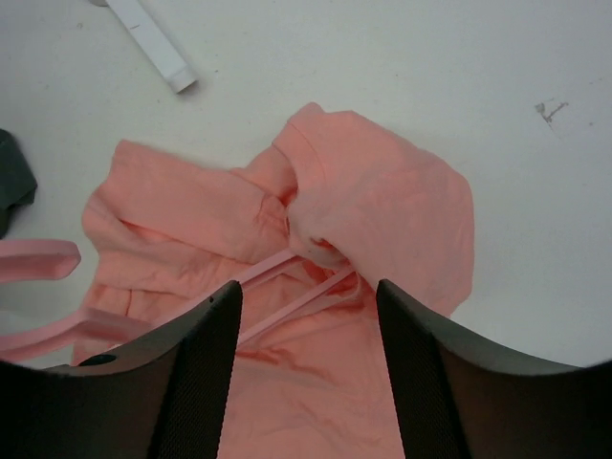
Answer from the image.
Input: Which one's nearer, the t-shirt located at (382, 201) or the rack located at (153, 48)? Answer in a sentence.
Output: In the depth comparison of the t-shirt located at (382, 201) and the rack located at (153, 48), the closer one is the t-shirt.
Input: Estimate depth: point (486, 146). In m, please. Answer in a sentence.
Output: In this image, the depth of point (486, 146) is roughly 0.399 metres.
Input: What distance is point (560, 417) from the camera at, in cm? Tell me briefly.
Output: The z-distance from the camera to point (560, 417) is 4.6 centimetres.
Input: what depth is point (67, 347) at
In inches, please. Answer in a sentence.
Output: In this image, the depth of point (67, 347) is roughly 14.9 inches.
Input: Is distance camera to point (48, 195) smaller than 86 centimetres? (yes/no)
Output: yes
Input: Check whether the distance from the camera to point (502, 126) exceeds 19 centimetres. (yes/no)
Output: yes
